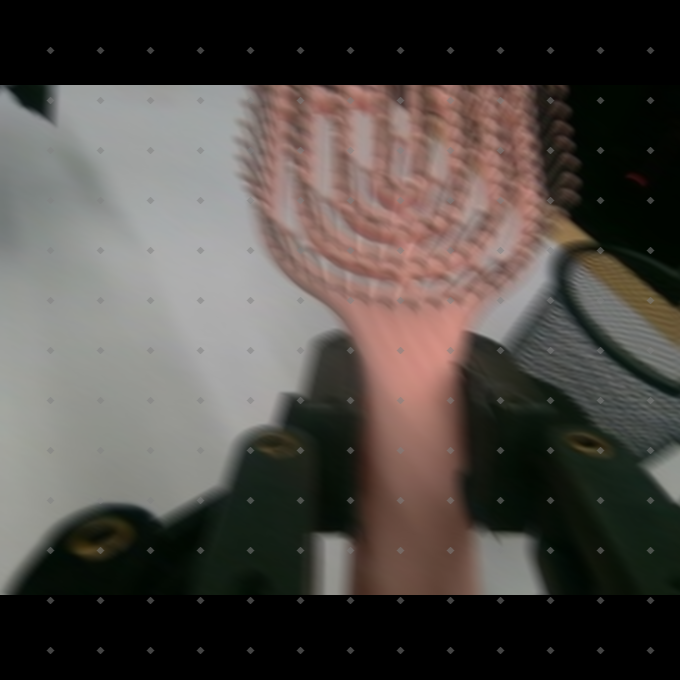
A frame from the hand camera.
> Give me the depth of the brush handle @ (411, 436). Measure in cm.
8.7
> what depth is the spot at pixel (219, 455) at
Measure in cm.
20.3
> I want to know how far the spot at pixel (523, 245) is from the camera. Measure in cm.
9.2
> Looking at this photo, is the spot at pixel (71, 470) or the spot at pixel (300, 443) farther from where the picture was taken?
spot at pixel (71, 470)
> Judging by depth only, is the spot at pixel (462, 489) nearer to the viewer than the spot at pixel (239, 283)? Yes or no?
Yes.
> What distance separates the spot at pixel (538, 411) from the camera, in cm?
7.3
